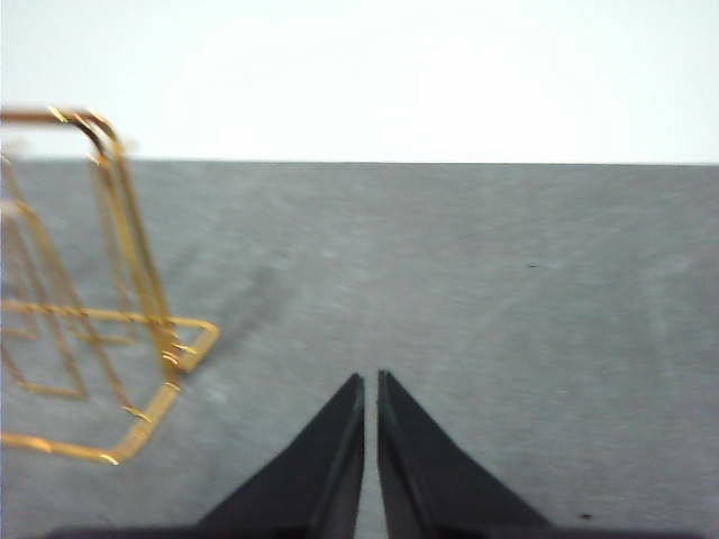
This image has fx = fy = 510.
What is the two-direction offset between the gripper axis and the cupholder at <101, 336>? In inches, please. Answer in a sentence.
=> The in-plane displacement from the gripper axis to the cupholder at <101, 336> amounts to 8.0in left and 4.6in down.
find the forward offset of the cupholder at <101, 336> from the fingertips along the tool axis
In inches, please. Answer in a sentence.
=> Moving straight along its axis, the tool tip reaches the level of the cupholder at <101, 336> after 9.3in.
